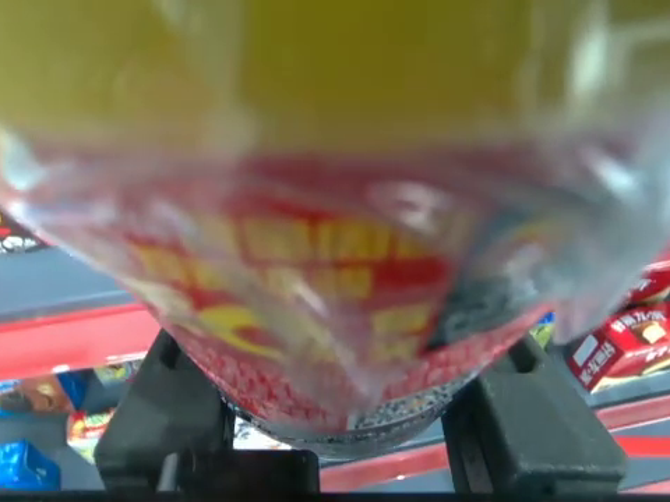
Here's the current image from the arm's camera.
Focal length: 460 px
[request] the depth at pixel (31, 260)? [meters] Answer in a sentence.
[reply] Seen from the camera, pixel (31, 260) lies at a depth of 0.304 m.
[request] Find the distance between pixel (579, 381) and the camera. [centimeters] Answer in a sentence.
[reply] In this image, the depth of pixel (579, 381) is roughly 72.6 cm.
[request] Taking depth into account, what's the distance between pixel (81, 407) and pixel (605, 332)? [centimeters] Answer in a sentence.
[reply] Measured in 3D, the distance from pixel (81, 407) to pixel (605, 332) is 71.7 cm.
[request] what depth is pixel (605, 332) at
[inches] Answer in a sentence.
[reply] In this image, the depth of pixel (605, 332) is roughly 25.8 in.
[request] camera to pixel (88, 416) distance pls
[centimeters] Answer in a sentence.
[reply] The z-distance from the camera to pixel (88, 416) is 54.2 cm.
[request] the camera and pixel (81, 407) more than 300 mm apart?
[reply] Yes
